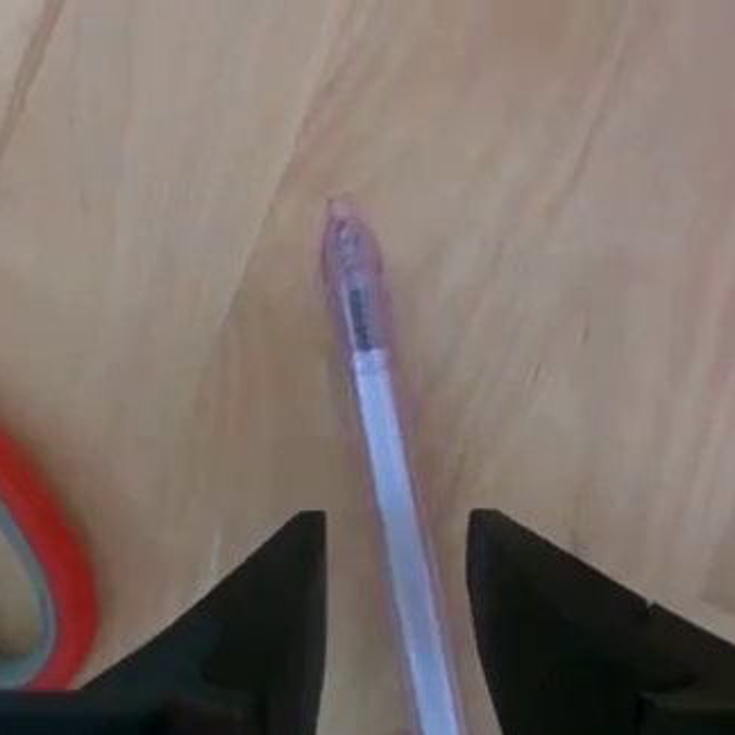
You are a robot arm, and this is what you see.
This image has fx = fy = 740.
Does the extended centerline of the gripper come within 3cm of the purple pen located at (375, 389)? Yes or no?
=> Yes
I need the approach-axis distance from the fingertips to the purple pen located at (375, 389). Answer in cm.
=> 2.1
